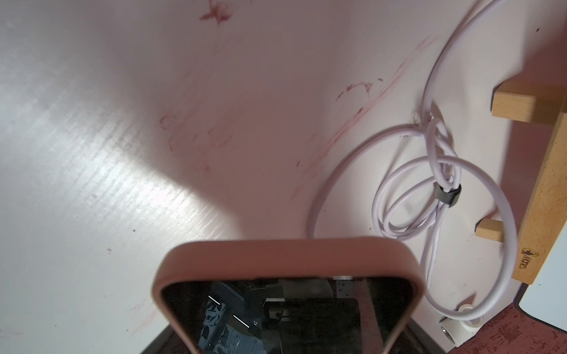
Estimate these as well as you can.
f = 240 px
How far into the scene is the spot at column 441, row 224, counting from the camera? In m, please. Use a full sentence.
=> The distance from the camera to the spot at column 441, row 224 is 0.23 m.
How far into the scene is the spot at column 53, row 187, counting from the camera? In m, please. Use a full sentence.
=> The distance from the camera to the spot at column 53, row 187 is 0.10 m.
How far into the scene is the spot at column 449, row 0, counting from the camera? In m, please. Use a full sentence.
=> The distance from the camera to the spot at column 449, row 0 is 0.12 m.
